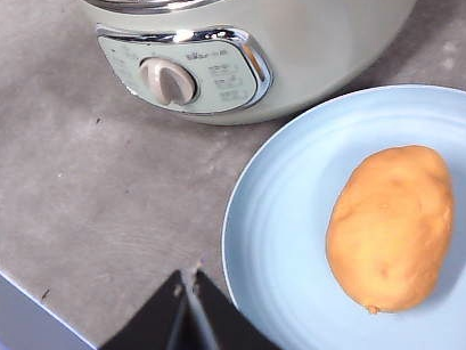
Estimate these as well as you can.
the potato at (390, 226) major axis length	3.6 inches
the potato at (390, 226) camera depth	10.3 inches
